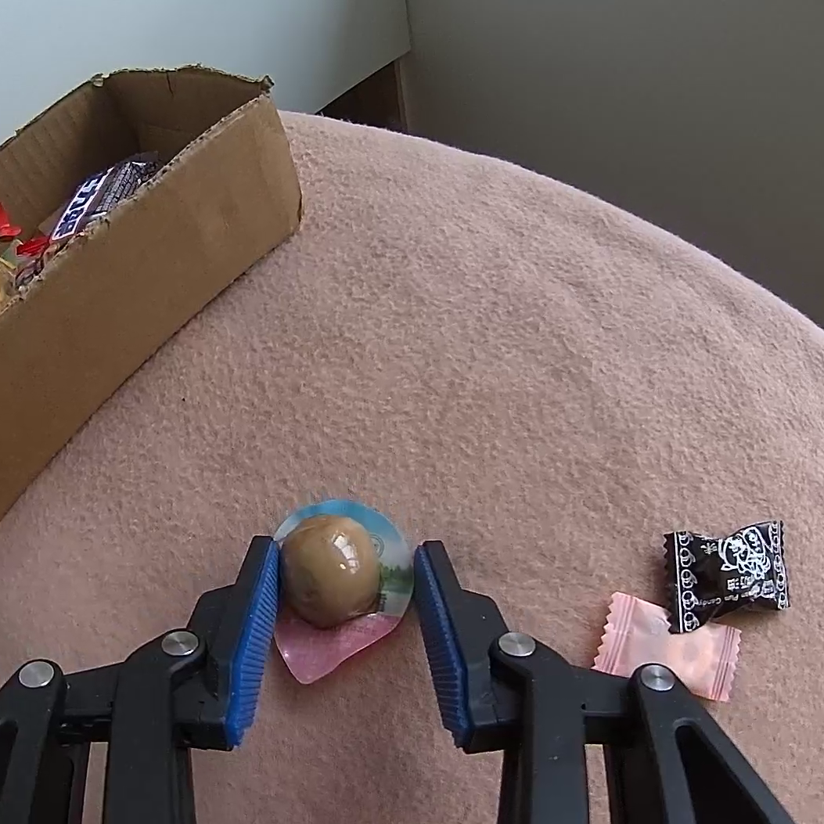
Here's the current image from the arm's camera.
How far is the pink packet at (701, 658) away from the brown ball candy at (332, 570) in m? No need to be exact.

0.10

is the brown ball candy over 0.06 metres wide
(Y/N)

N.

